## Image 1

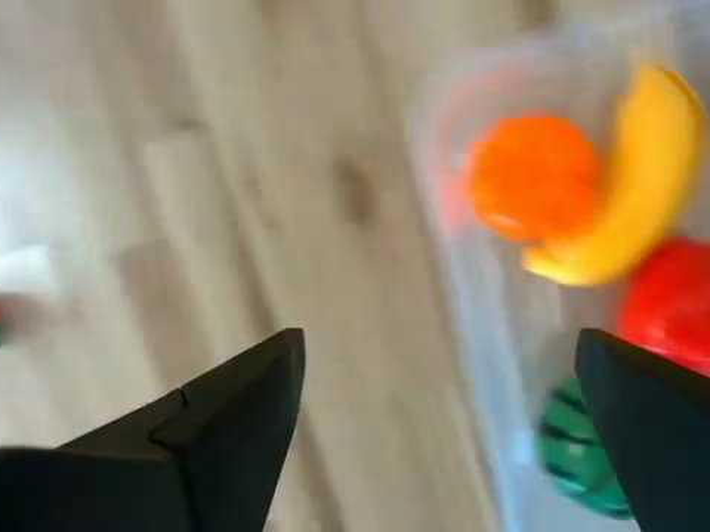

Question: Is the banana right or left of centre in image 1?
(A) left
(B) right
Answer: (B) right

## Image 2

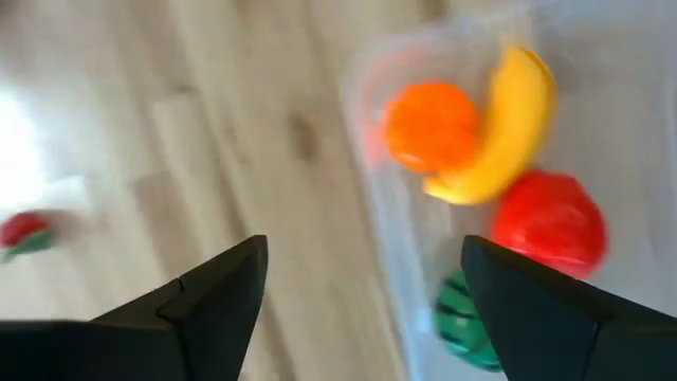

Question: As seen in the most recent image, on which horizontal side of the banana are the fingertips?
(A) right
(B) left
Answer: (B) left

